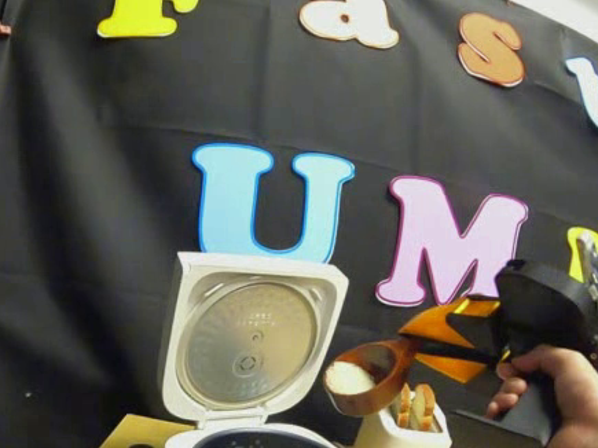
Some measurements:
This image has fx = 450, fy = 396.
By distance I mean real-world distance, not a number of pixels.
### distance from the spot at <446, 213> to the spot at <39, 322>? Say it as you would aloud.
Nine hundred thirty-seven millimetres

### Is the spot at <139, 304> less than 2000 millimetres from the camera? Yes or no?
Yes

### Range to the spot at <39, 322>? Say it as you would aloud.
Seven hundred ninety-four millimetres

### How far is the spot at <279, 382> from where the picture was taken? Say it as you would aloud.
Five hundred ninety-one millimetres

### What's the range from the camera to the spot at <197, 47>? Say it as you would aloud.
Nine hundred eight millimetres

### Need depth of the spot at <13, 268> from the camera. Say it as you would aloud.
Seven hundred eighty-seven millimetres

